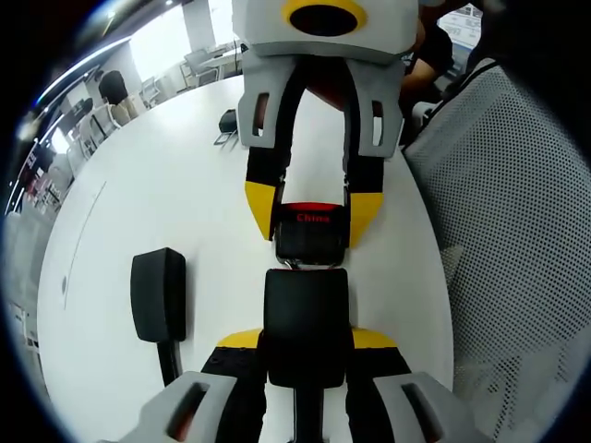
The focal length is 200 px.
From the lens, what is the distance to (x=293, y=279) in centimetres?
10.8

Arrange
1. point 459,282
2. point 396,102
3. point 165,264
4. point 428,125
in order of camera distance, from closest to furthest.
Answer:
1. point 396,102
2. point 165,264
3. point 459,282
4. point 428,125

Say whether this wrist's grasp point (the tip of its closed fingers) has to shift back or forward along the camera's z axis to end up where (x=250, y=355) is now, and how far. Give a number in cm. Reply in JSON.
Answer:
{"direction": "back", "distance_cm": 4.4}

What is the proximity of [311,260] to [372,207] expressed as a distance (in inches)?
2.08

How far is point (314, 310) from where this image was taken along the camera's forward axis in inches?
3.96

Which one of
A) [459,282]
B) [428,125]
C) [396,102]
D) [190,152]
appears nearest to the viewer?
[396,102]

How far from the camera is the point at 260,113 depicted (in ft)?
0.320

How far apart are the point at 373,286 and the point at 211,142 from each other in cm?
27.1

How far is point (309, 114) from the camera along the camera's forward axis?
252 mm

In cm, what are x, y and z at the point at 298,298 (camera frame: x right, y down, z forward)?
(-0.3, 3.5, 10.4)

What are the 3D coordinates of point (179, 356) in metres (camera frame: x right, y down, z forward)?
(-0.102, 0.098, 0.112)

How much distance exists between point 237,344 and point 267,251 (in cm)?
8.3

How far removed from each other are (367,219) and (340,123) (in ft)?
0.604

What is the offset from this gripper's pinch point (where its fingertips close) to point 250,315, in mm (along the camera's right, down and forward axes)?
(-43, -1, 14)

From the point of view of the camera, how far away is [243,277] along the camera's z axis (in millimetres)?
144

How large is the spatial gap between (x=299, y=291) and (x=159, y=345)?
0.411 ft

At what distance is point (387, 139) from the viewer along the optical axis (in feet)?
0.320

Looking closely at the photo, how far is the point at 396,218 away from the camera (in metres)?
0.161

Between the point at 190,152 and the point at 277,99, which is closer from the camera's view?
the point at 277,99

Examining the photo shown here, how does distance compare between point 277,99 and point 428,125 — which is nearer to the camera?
point 277,99

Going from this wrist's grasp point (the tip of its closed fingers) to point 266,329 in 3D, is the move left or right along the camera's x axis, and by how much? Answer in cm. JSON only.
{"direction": "left", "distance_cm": 2.5}

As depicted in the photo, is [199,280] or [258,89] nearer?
[258,89]

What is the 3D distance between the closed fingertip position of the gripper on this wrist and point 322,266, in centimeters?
4.4

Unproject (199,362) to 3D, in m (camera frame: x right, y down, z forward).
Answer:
(-0.081, 0.097, 0.111)

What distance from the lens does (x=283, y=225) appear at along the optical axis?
13.3 cm

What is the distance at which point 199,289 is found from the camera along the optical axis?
0.458 feet

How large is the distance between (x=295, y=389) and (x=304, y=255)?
0.283 feet
